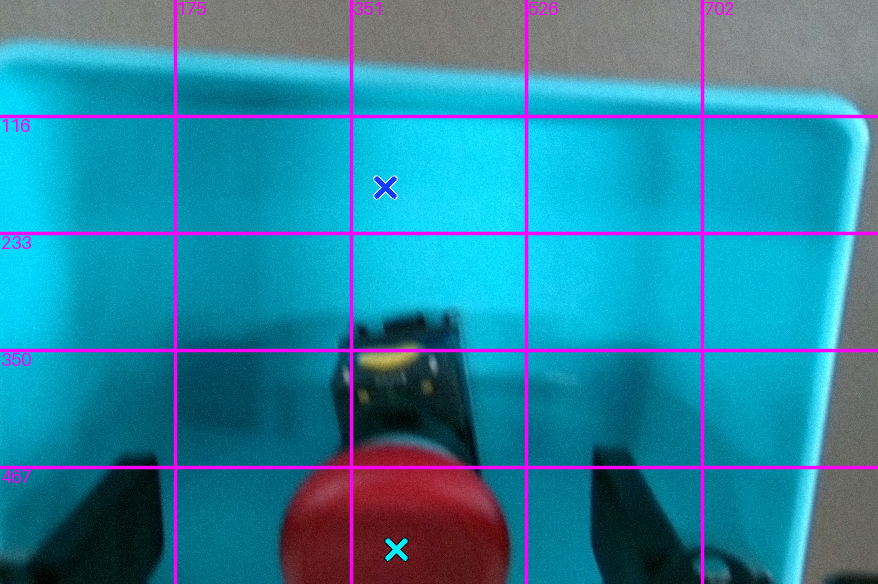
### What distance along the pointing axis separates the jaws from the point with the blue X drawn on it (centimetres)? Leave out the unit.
2.8

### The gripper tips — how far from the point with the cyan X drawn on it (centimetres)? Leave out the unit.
4.9

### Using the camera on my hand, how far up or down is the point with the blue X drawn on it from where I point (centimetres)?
6.1 up

